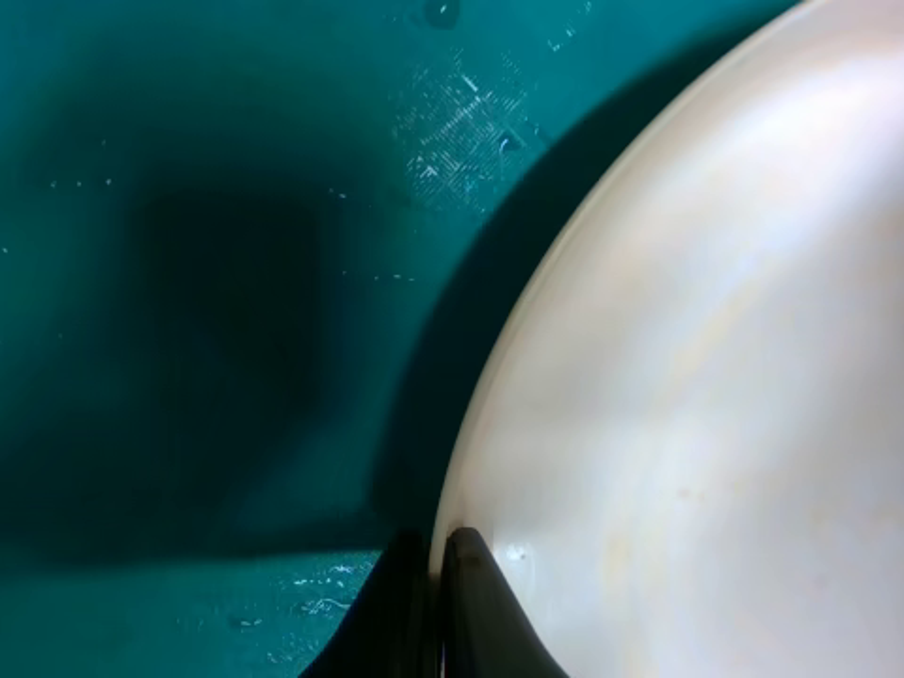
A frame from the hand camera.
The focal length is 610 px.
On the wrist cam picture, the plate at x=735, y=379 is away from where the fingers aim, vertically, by 2cm up.
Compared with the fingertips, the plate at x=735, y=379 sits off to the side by 5cm right.
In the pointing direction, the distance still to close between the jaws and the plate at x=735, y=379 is 2cm.
